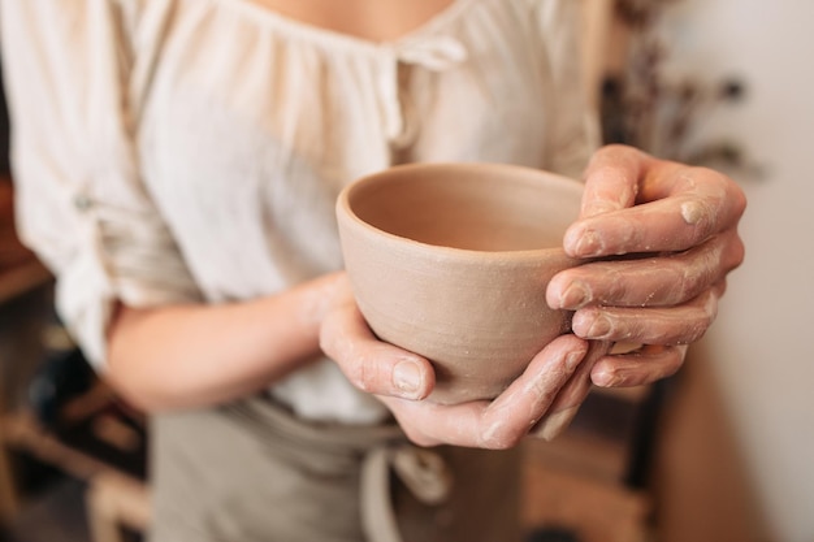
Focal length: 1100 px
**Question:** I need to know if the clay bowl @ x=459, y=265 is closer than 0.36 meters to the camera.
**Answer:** nope

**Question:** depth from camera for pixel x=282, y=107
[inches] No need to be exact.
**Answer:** about 25 inches

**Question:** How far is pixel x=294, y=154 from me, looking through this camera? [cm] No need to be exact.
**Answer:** about 63 centimeters

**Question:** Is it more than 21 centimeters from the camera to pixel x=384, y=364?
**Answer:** yep

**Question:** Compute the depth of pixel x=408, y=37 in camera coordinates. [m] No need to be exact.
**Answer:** about 0.66 meters

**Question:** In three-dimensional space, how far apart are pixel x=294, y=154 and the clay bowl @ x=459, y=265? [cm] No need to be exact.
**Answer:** about 20 centimeters

